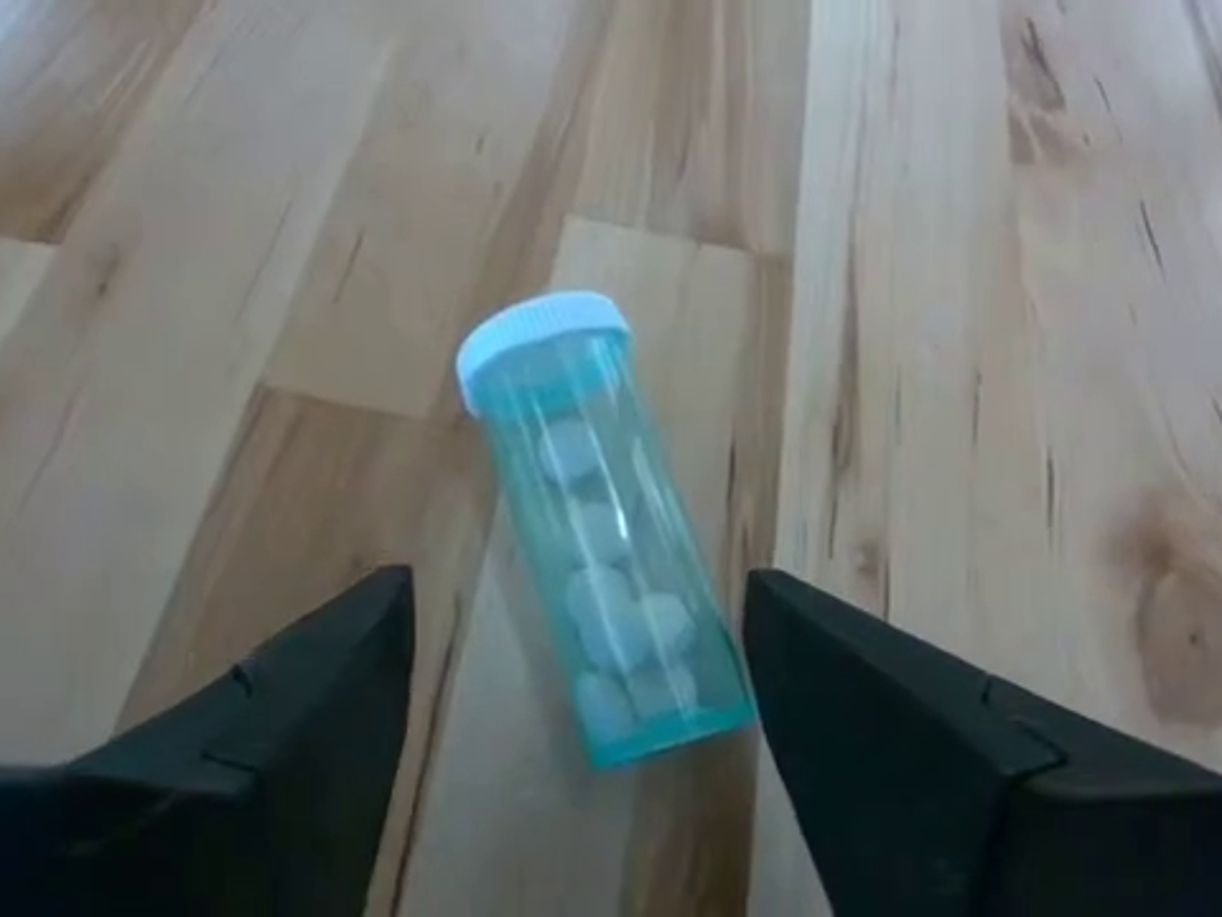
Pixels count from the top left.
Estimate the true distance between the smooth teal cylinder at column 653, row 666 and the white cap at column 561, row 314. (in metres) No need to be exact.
Around 0.05 m
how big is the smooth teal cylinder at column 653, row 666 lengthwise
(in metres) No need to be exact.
Around 0.06 m
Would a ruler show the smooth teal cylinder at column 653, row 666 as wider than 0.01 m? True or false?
True
